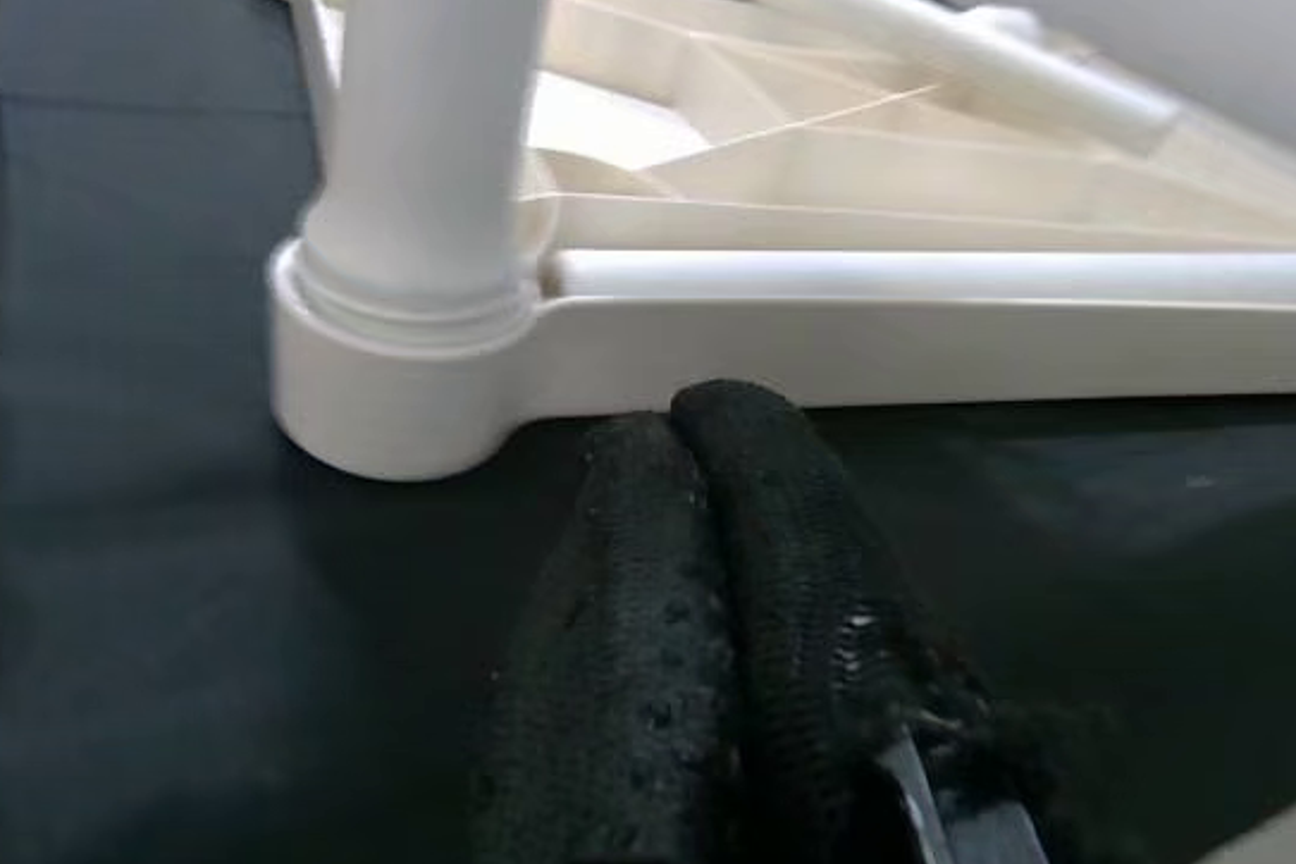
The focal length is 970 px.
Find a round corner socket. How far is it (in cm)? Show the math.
Pixel: (387, 414)
Opposite edges: (274, 341), (521, 422)
Span in pixels = sqrt((521 - 274)^2 + (422 - 341)^2) = 260 px
True span: about 5.4 cm
Depth = focal length * true span / span in pixels = 970 * 5.4 / 260 = 20.1 cm
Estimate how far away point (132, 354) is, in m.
0.213
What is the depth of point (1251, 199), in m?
0.372
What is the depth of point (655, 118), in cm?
38.0
